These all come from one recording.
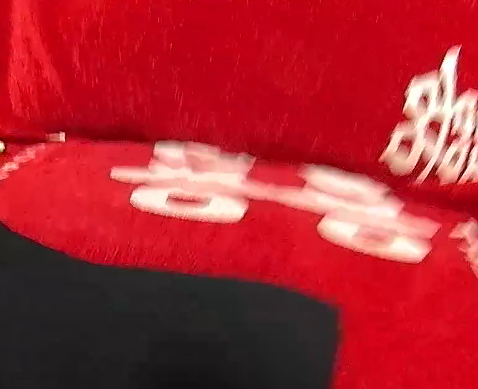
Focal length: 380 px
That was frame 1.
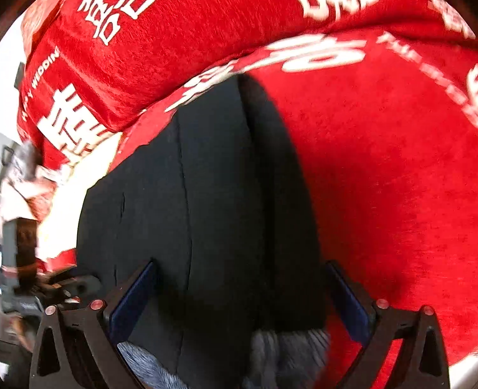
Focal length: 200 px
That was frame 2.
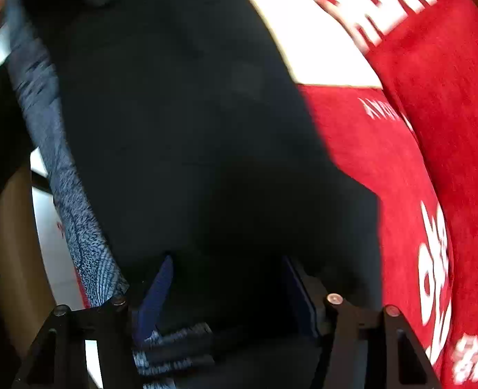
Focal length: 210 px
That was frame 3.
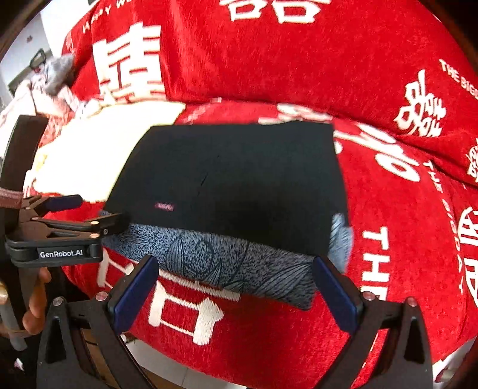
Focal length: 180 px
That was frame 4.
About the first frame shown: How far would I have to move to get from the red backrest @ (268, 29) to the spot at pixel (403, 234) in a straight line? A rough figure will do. 0.30 meters
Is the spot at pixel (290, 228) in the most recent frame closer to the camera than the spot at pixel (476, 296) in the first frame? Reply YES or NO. YES
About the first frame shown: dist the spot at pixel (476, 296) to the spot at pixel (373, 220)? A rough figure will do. 0.15 meters
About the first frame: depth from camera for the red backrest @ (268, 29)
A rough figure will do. 0.45 meters
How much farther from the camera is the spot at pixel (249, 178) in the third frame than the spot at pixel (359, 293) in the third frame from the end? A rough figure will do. 0.07 meters
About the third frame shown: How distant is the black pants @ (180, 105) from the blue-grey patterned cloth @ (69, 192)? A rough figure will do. 0.11 meters
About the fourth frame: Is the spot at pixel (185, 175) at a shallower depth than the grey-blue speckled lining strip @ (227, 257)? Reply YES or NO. NO
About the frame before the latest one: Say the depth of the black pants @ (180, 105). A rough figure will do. 0.15 meters
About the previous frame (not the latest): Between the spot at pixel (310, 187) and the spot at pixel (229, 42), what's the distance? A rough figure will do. 0.16 meters
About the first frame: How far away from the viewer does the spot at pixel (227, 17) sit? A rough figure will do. 0.45 meters
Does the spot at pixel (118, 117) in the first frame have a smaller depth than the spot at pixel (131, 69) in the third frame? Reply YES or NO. NO
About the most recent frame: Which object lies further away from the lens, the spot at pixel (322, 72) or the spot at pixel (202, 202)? the spot at pixel (322, 72)
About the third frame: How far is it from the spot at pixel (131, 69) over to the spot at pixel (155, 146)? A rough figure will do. 0.09 meters
